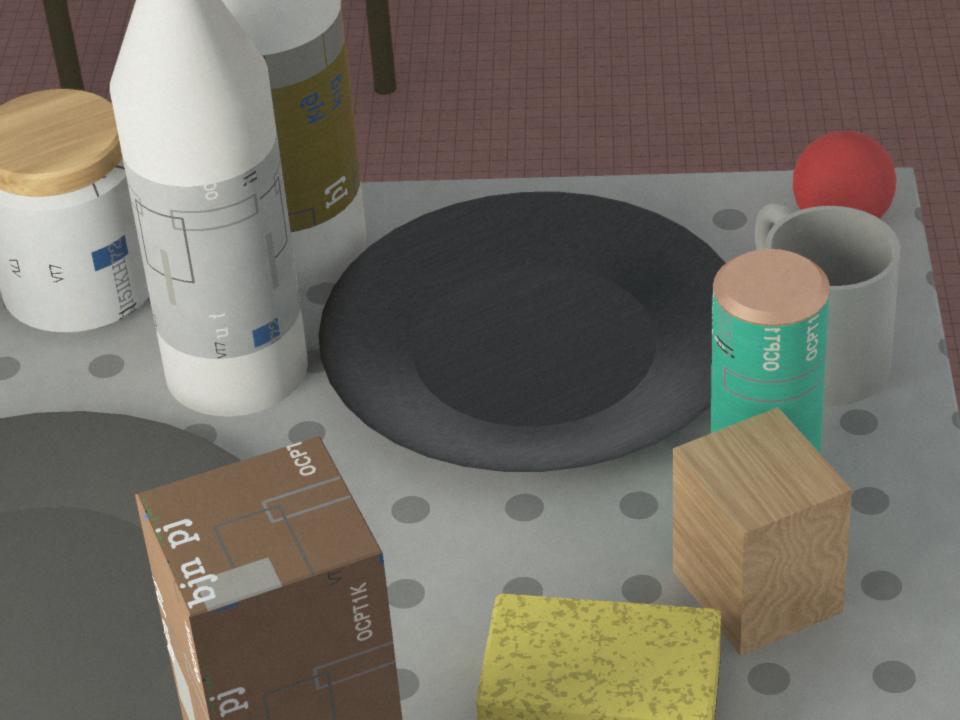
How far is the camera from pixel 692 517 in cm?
106.9

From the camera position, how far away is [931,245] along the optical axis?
2626 millimetres

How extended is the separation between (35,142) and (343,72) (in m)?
0.165

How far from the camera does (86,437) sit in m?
1.188

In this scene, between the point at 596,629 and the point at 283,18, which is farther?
the point at 283,18

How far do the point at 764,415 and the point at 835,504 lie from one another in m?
0.061

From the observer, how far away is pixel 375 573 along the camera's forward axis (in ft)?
2.845

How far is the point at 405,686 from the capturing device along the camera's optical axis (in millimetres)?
1070

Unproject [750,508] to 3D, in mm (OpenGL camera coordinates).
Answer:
(119, -66, -1031)

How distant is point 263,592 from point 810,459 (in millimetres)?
307

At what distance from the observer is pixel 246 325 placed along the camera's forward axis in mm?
1177

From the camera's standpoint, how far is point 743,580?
40.92 inches

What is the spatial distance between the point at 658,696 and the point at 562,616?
0.063 metres

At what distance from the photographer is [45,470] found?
117.7 cm

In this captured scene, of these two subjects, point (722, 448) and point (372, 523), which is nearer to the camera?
point (722, 448)

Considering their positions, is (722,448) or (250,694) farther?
(722,448)

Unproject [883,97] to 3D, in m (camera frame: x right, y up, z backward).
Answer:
(0.492, 0.320, -2.844)
